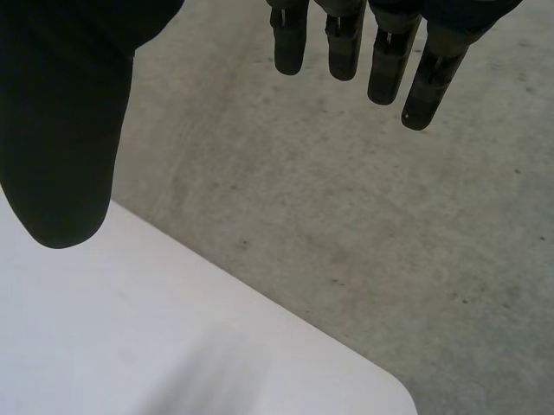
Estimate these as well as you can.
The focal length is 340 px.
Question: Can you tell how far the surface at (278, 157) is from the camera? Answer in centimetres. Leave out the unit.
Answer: 68.8

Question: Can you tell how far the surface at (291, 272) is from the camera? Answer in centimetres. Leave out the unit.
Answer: 71.2

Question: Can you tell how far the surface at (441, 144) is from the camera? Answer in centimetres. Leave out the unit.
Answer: 62.8

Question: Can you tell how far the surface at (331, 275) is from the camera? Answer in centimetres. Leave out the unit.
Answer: 69.7

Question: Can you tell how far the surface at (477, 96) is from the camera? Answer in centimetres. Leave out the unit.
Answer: 60.7

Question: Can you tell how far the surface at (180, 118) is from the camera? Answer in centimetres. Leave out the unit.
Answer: 71.5

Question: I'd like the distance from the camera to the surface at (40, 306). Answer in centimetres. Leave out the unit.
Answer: 41.7

